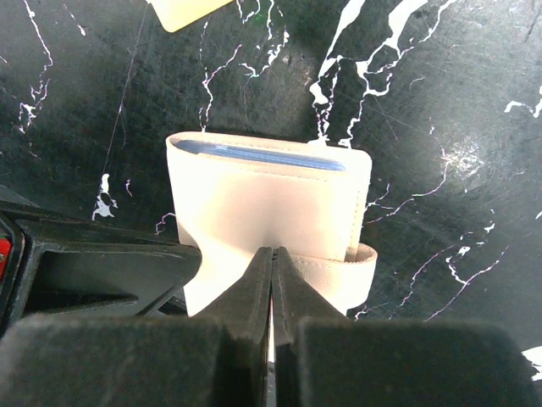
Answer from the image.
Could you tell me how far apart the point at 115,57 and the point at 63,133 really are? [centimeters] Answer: That's roughly 4.9 centimeters.
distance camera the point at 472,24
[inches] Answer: It's about 4.2 inches away.
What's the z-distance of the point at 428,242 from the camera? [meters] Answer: Somewhere near 0.148 meters.
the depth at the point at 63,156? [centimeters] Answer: It's 17.4 centimeters away.
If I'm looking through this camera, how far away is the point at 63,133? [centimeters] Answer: I'd estimate 16.7 centimeters.
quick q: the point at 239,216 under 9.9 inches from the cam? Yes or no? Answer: Yes
